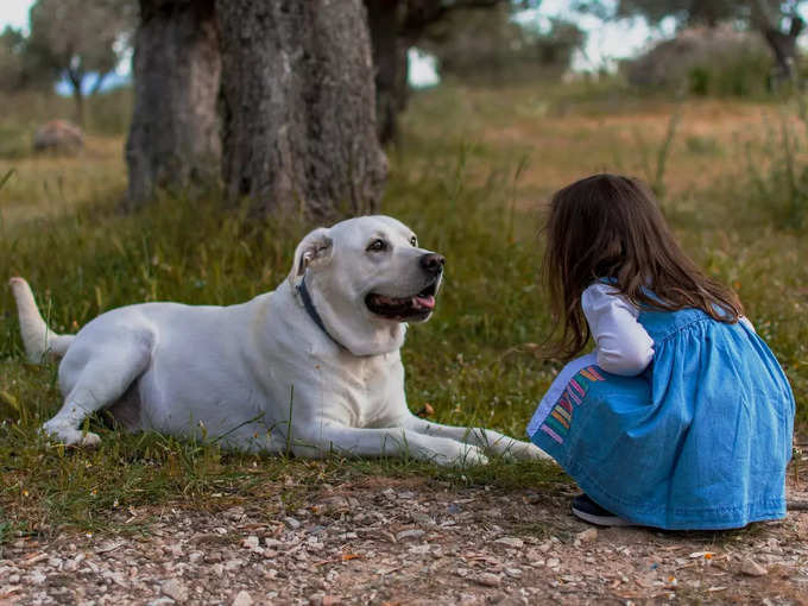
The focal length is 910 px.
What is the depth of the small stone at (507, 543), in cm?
290.9
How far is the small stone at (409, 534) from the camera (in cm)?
298.9
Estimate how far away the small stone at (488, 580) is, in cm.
264.3
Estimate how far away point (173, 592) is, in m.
2.607
